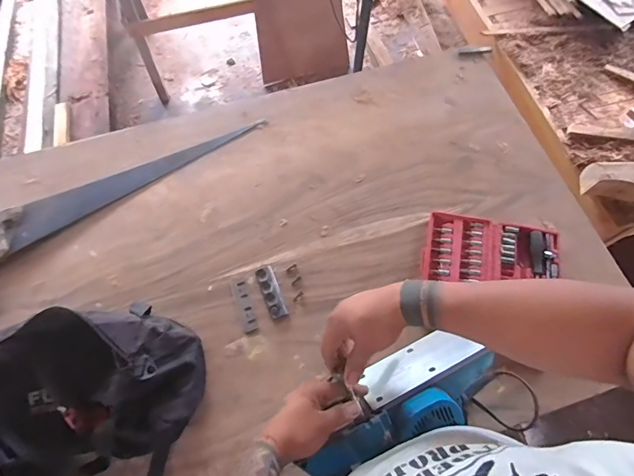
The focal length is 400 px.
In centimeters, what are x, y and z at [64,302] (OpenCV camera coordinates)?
(-48.3, 12.4, 76.5)

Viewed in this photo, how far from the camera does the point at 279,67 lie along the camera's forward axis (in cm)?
198.5

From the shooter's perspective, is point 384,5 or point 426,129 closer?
point 426,129

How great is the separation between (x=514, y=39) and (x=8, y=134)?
219.1cm

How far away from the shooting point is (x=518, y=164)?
0.895 m

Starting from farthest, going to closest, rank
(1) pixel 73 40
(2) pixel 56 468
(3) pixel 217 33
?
(3) pixel 217 33 → (1) pixel 73 40 → (2) pixel 56 468

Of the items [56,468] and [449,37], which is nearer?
[56,468]

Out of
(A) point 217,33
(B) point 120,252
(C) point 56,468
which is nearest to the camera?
(C) point 56,468

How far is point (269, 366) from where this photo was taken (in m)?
0.732

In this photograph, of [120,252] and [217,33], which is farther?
[217,33]

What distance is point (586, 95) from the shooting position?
1.421 meters

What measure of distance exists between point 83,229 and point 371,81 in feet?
2.427

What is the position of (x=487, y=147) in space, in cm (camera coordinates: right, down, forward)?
(38.6, -20.7, 90.9)

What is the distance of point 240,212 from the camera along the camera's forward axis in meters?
0.856

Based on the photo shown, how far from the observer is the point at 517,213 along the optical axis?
2.801ft

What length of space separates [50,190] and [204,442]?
0.616 meters

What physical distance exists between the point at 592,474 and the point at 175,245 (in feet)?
2.491

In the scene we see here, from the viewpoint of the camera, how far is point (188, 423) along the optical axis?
0.689 meters

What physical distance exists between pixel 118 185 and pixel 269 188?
0.339 metres

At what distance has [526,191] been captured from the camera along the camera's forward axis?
0.868 meters

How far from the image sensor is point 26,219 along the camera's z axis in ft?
2.742

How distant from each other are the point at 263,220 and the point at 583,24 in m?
1.526

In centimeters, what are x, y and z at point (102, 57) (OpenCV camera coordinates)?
(-97.0, -81.6, 181.0)
